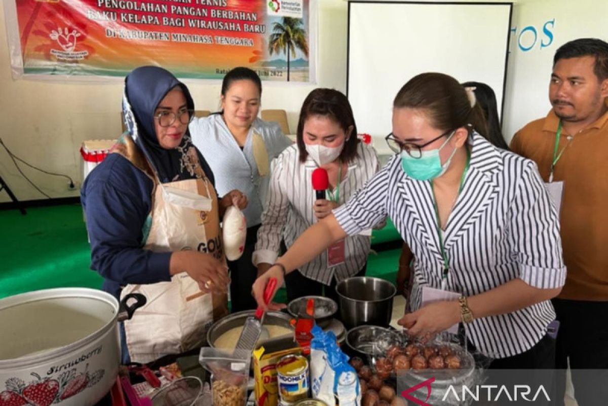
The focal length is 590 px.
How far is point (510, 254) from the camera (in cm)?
164.6
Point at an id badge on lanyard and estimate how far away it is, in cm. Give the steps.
Location: (446, 268)
Edges: (447, 330), (467, 149)
Span in the image = sqrt((467 - 447)^2 + (330 - 149)^2) = 182 px
Actual span ≈ 52.1 cm
Depth = focal length * actual span / span in the image = 590 * 52.1 / 182 = 168.9 cm
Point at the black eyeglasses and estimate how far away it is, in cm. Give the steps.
Location: (410, 145)
Edges: (388, 146), (455, 130)
Span in the image = sqrt((455 - 388)^2 + (146 - 130)^2) = 69 px
Actual span ≈ 19.1 cm
Depth = focal length * actual span / span in the image = 590 * 19.1 / 69 = 163.3 cm
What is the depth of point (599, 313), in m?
2.124
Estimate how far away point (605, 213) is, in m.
2.071
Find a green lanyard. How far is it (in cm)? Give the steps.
Location: (439, 219)
Edges: (443, 276), (467, 149)
Span in the image = sqrt((467 - 443)^2 + (276 - 149)^2) = 129 px
Actual span ≈ 37.2 cm
Depth = focal length * actual span / span in the image = 590 * 37.2 / 129 = 170.1 cm
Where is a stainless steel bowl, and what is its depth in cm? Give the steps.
Location: (240, 321)
Edges: (207, 330), (290, 316)
Span in the image = sqrt((290 - 207)^2 + (330 - 316)^2) = 84 px
Actual span ≈ 23.4 cm
Depth = focal length * actual span / span in the image = 590 * 23.4 / 84 = 164.4 cm
